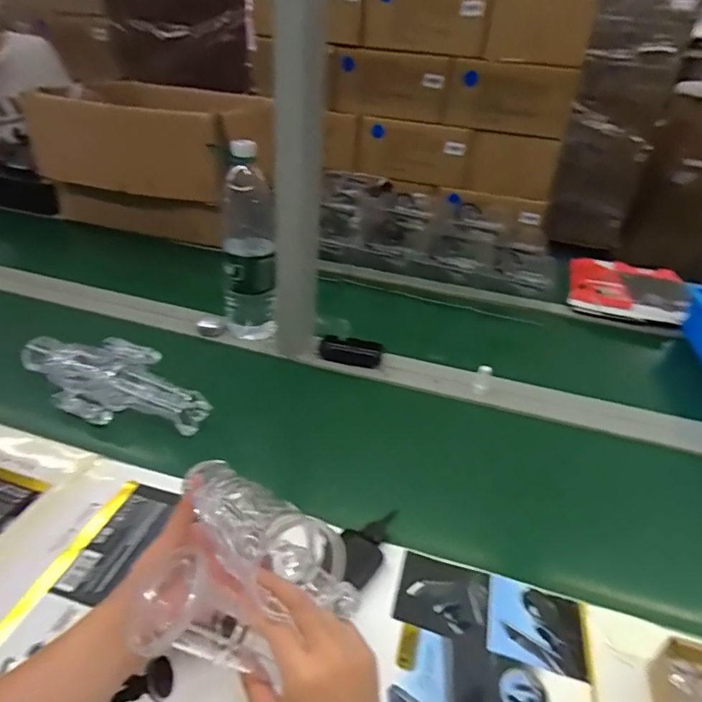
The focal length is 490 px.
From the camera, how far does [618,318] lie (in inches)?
41.12

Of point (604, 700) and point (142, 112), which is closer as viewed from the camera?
point (604, 700)

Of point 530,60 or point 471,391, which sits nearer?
point 471,391

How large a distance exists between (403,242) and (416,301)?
6.21 inches

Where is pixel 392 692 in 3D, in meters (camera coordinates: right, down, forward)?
(0.035, 0.293, 0.421)

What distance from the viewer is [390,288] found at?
111.8cm

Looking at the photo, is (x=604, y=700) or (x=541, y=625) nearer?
(x=604, y=700)

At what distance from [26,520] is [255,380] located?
0.400 metres

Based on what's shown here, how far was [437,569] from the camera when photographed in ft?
1.703

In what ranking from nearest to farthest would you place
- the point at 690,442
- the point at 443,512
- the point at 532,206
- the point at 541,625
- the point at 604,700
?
the point at 604,700
the point at 541,625
the point at 690,442
the point at 443,512
the point at 532,206

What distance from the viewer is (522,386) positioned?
804 mm

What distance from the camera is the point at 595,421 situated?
0.793 m

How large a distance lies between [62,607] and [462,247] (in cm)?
100.2

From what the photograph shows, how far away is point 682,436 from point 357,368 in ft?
1.707

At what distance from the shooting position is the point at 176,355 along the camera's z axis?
870mm

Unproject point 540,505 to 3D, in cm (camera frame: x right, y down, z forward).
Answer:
(32.0, 26.1, 82.7)

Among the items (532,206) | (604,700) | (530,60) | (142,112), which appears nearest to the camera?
(604,700)

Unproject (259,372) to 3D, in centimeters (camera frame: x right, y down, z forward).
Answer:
(-16.0, 3.7, 85.7)

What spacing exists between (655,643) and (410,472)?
1.487 feet

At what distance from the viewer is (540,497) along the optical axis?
0.827 metres

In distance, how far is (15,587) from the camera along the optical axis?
481 millimetres

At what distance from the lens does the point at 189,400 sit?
0.663 metres

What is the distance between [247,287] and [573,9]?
1.334m
